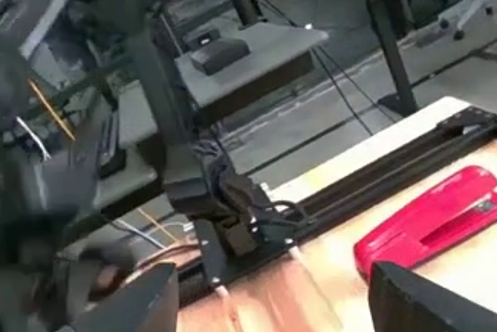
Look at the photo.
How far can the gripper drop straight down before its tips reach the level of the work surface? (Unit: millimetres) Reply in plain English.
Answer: The drop is 298 millimetres.
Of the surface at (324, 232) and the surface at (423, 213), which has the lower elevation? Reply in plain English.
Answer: It's the surface at (324, 232).
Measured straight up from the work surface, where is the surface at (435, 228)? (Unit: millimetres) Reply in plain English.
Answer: It's 28 millimetres up.
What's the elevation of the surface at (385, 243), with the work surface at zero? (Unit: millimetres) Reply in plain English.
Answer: Its height is 40 millimetres.
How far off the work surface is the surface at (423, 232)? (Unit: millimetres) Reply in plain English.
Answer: It's 30 millimetres up.
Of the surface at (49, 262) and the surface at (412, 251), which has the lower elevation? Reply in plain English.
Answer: It's the surface at (412, 251).
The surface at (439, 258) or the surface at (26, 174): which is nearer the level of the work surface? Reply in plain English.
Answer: The surface at (439, 258) is lower.
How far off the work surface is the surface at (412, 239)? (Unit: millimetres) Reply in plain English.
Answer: It's 31 millimetres up.
